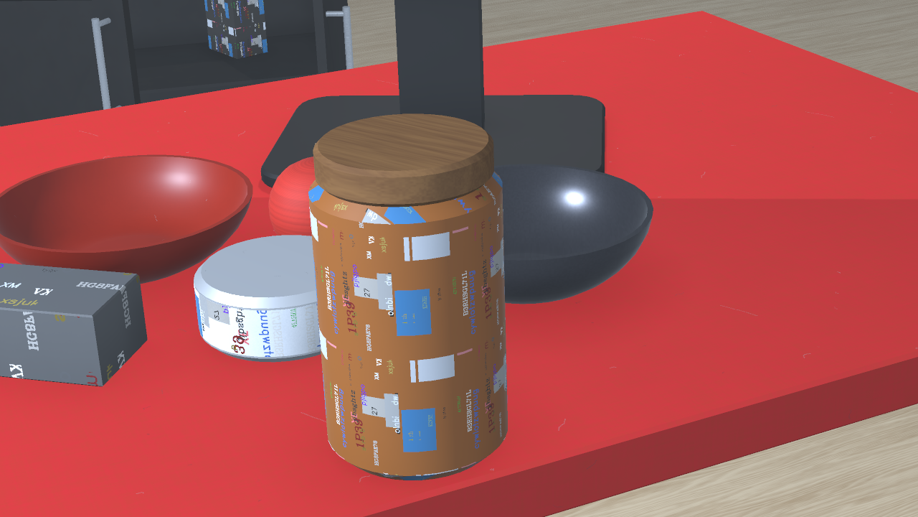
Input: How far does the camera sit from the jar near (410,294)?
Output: 59.4 centimeters
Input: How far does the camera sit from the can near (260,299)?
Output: 72.4 centimeters
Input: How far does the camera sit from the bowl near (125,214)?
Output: 89.8 centimeters
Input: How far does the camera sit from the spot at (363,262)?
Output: 59.2 centimeters
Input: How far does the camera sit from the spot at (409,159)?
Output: 59.0 centimeters
